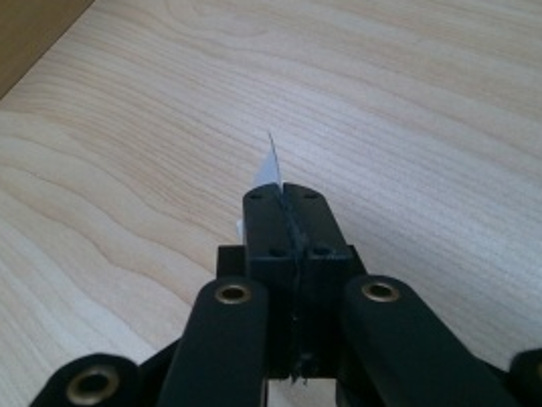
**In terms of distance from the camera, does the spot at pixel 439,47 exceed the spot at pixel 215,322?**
Yes.

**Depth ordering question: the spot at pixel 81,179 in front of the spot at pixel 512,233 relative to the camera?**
No.

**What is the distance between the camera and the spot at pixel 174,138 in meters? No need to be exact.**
It's roughly 0.20 meters from the lens.

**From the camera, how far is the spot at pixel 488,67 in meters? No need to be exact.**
Somewhere near 0.17 meters.

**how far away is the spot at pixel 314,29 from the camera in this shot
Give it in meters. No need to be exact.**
It's 0.20 meters away.

